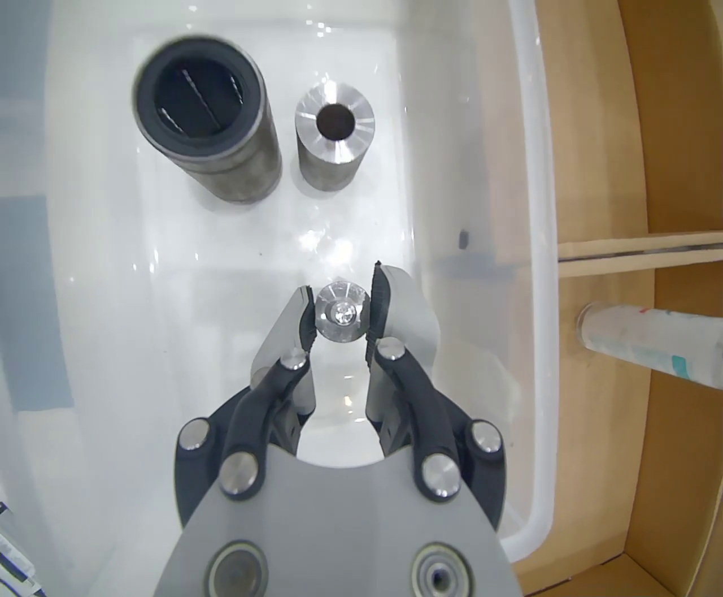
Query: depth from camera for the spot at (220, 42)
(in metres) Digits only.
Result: 0.10
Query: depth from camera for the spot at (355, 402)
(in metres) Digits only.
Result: 0.19
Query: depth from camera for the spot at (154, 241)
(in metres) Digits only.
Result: 0.16
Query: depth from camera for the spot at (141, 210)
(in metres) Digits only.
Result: 0.16
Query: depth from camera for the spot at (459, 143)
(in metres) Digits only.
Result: 0.13
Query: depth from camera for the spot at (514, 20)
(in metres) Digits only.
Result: 0.09
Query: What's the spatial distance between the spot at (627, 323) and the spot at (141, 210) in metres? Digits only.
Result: 0.33
